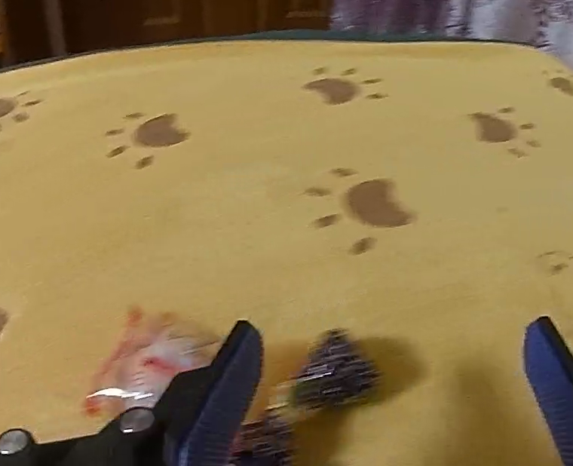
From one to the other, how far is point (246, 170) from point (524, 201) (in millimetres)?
184

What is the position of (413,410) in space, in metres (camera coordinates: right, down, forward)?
(0.052, 0.078, 0.187)

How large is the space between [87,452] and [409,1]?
942mm

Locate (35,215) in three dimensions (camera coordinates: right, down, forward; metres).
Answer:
(-0.164, -0.009, 0.269)

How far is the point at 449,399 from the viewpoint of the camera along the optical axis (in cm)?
18.9

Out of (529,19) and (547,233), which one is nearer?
(547,233)

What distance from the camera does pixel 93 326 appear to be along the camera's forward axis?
218 millimetres

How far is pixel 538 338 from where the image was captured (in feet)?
0.317

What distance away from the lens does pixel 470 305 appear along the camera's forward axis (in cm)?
22.3

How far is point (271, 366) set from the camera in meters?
0.205

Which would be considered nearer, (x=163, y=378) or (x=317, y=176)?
(x=163, y=378)

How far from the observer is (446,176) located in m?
0.294

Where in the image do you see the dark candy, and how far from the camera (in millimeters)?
(334, 372), 174 millimeters

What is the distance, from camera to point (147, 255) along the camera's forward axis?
250 millimetres

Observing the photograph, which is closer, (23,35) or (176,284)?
(176,284)

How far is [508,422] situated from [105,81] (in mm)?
396

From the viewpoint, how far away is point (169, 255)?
0.822ft

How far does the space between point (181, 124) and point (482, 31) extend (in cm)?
50.9
